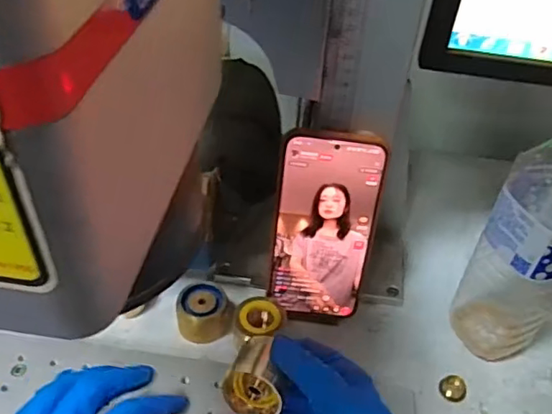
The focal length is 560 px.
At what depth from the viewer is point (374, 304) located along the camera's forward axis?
0.488m

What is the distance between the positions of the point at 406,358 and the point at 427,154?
279 mm

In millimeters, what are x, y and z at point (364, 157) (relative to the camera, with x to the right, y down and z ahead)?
(63, -35, 397)

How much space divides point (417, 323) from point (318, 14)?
0.269 m

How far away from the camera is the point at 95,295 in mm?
118

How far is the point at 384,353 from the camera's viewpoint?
0.450 metres

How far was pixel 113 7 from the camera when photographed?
3.92 inches

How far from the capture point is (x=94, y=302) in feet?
0.389

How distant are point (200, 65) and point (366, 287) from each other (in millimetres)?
368

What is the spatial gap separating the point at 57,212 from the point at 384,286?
42.6 centimetres

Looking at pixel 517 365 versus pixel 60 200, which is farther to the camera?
pixel 517 365

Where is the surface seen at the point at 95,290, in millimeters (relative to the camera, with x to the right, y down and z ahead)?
(-37, 17, 117)

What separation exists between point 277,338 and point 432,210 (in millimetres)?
290

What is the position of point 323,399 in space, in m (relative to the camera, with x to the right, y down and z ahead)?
(0.027, 0.110, 0.320)

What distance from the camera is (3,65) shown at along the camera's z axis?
78 millimetres

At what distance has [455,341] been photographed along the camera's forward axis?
18.44 inches

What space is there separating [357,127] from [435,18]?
0.089 meters

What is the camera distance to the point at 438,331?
0.473 meters

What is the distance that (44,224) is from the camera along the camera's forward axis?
9.7 centimetres

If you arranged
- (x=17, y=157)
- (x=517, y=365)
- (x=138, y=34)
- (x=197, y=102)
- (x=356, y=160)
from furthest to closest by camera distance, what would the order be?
(x=517, y=365) → (x=356, y=160) → (x=197, y=102) → (x=138, y=34) → (x=17, y=157)

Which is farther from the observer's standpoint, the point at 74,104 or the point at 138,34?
the point at 138,34

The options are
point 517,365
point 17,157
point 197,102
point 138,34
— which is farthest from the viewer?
point 517,365

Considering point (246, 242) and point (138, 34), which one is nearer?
point (138, 34)
